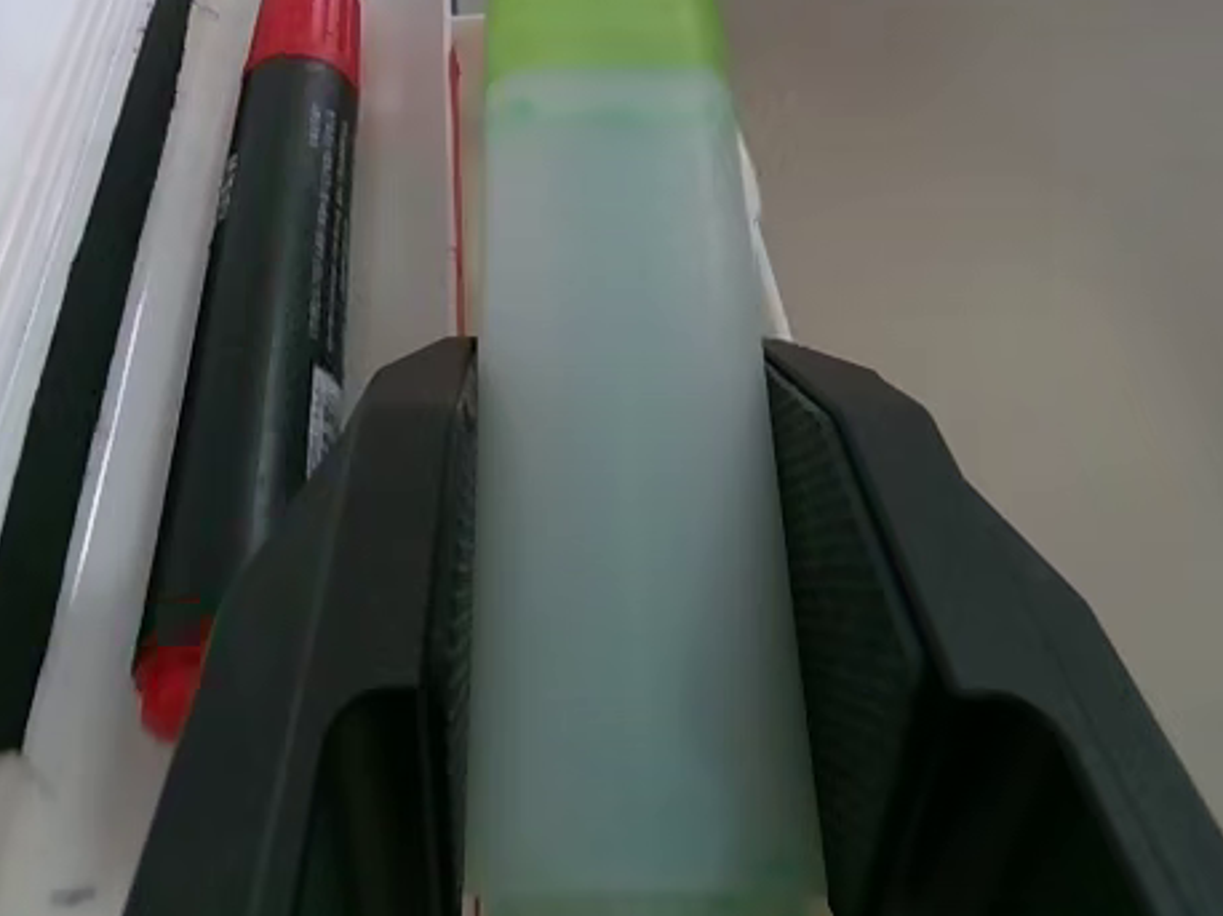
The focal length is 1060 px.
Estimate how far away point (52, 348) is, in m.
0.129
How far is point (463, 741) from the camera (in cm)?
6.8
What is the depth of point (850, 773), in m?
0.066
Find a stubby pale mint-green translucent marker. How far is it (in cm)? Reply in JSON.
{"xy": [639, 743], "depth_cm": 7.3}
